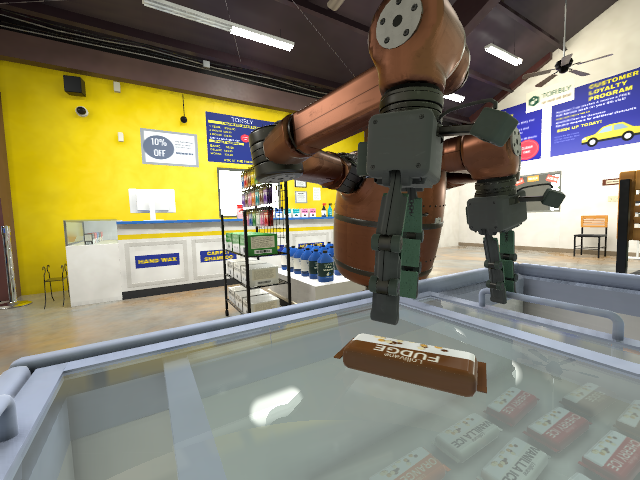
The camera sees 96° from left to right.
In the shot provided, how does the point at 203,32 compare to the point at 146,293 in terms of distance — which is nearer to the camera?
the point at 146,293

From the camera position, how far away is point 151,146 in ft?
15.163

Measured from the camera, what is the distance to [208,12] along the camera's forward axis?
4178 millimetres

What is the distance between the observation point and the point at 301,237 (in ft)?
15.775

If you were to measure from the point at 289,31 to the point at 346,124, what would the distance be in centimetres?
541.7

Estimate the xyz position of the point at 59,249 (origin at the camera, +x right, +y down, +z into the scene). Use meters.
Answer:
(-3.702, 0.135, 4.109)

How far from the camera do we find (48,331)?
2.561m

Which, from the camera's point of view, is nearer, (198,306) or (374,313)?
(374,313)

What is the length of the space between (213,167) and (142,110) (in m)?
1.308

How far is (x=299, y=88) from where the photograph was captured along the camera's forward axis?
18.528 feet

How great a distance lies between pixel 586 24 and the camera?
609.5cm

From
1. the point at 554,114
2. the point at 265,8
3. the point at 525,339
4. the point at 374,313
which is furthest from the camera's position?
the point at 554,114

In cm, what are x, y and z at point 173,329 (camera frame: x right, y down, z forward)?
(-22.4, 13.7, 44.2)

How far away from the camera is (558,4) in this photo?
17.936 ft

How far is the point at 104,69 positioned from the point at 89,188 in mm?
1717

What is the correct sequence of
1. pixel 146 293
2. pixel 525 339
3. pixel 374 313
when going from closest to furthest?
pixel 374 313, pixel 525 339, pixel 146 293

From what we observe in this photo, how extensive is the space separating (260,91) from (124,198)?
117.20 inches

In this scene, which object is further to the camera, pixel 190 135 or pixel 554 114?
pixel 554 114

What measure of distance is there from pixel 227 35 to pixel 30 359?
5.481m

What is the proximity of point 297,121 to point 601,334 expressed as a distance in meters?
0.577

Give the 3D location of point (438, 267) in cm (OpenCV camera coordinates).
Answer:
(213.7, 49.6, 521.4)

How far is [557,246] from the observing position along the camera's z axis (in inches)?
267.45

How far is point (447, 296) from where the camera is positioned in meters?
0.672
